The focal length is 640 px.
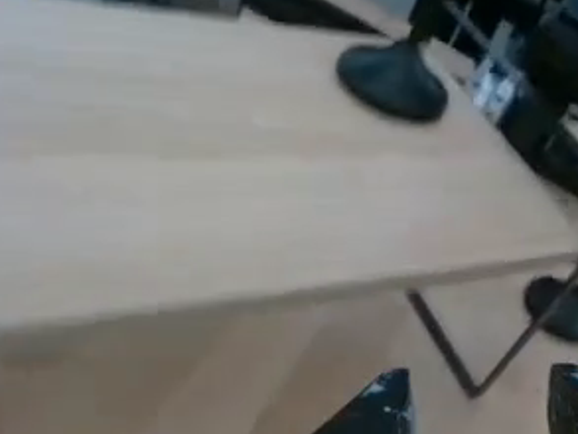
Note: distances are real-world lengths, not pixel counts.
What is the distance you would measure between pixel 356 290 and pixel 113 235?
3.70 inches

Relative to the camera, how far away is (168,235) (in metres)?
0.251

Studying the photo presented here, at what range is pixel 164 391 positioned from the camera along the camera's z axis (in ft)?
1.207

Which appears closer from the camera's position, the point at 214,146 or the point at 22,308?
the point at 22,308

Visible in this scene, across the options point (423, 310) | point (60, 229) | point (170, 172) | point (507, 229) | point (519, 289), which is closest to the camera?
point (60, 229)

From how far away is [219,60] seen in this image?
35.5 cm

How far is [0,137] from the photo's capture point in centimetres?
26.7

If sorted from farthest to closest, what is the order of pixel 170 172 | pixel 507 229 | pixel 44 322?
pixel 507 229 > pixel 170 172 > pixel 44 322

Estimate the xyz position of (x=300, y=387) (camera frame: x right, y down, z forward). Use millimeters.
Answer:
(8, 105, 390)

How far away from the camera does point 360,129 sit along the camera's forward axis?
34.3 cm

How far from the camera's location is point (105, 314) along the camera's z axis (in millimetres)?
219

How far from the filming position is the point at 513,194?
0.340 metres

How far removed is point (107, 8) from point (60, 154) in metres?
0.124

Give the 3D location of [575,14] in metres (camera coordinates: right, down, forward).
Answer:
(0.280, -0.201, 0.606)

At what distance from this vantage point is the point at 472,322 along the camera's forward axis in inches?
18.49

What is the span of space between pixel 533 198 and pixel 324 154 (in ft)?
0.400

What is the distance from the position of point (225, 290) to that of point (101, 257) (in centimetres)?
4.3

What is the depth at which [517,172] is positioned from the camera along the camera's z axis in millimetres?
357

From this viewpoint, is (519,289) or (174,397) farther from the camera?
(519,289)

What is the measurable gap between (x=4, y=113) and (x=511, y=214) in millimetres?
233

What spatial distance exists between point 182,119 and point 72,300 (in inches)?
4.51

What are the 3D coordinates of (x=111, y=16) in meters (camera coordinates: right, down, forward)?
(-0.086, -0.100, 0.356)

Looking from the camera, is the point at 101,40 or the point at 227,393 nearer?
the point at 101,40
